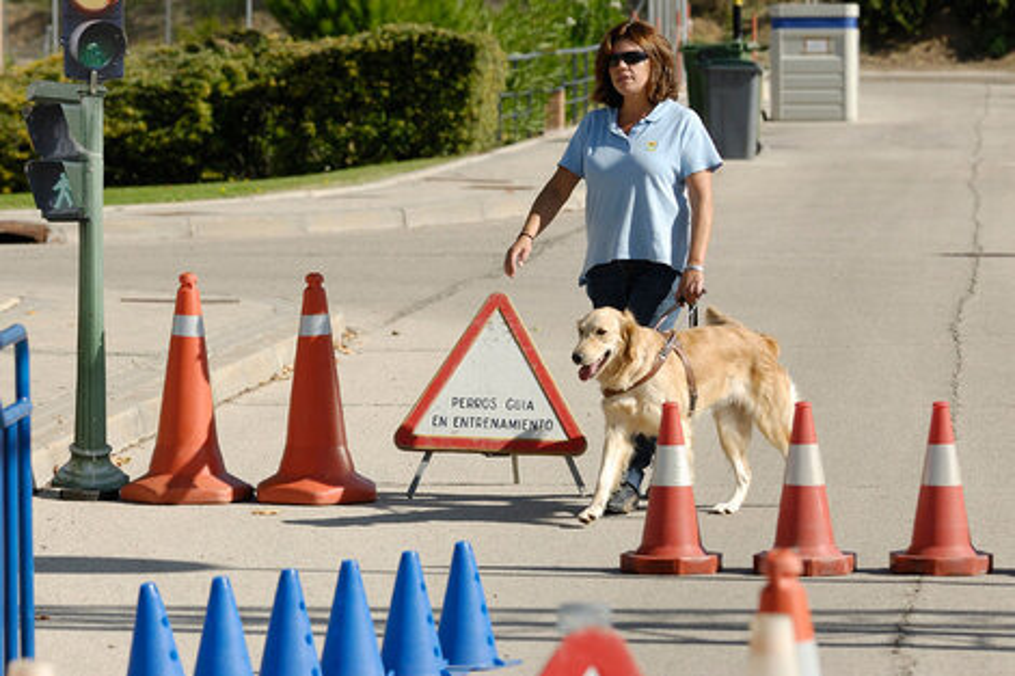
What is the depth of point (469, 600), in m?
12.91
